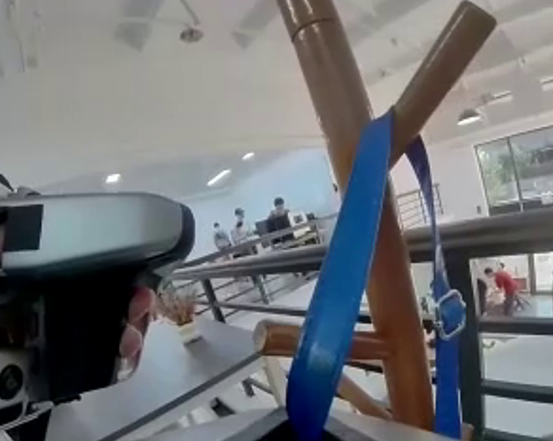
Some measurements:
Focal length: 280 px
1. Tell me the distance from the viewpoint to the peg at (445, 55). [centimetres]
11.2 centimetres.
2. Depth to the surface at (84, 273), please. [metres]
0.113 metres.
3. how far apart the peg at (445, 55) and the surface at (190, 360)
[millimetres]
1076 millimetres.
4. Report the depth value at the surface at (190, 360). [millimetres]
934 millimetres.
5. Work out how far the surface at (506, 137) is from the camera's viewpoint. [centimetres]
474.2 centimetres.
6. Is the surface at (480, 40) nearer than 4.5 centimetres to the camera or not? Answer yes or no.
No.
